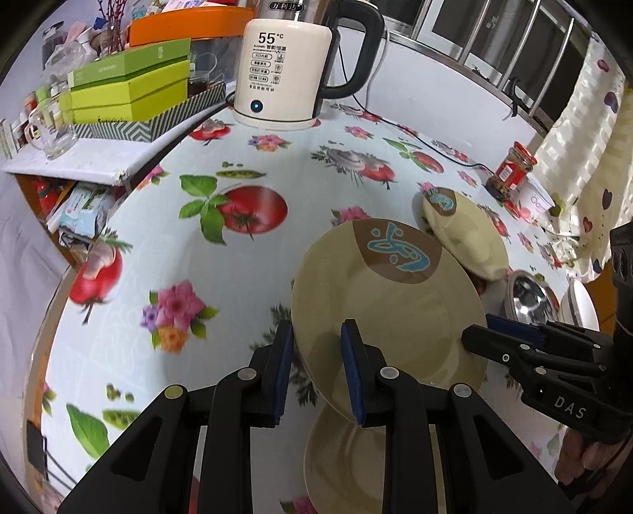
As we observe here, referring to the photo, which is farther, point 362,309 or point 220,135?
point 220,135

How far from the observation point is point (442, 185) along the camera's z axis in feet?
1.137

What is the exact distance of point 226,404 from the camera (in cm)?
6.0

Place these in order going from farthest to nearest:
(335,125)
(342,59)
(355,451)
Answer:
(342,59) → (335,125) → (355,451)

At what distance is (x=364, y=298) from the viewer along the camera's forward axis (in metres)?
0.146

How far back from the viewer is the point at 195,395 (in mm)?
67

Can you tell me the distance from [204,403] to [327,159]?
0.993ft

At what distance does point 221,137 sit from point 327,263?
10.35 inches

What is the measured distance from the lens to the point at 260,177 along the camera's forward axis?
249 mm

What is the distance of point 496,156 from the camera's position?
539 millimetres

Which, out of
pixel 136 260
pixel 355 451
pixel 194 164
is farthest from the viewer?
pixel 194 164

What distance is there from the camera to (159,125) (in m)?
0.257

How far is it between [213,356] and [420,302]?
0.143m

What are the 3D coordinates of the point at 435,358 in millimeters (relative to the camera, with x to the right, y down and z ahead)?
(78, 59, 136)

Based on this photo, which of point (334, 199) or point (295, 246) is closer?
point (295, 246)

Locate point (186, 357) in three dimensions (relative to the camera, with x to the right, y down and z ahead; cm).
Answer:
(-8.5, 6.1, 13.7)

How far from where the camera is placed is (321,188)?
10.18 inches

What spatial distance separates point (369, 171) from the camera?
306mm

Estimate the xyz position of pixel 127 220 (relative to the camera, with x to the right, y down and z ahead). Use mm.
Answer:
(-179, -43, 179)

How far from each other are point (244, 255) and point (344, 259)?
8.5cm

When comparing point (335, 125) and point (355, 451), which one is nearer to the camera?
point (355, 451)

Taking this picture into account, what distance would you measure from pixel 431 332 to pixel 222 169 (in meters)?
0.257

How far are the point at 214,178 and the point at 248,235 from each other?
9.1 cm
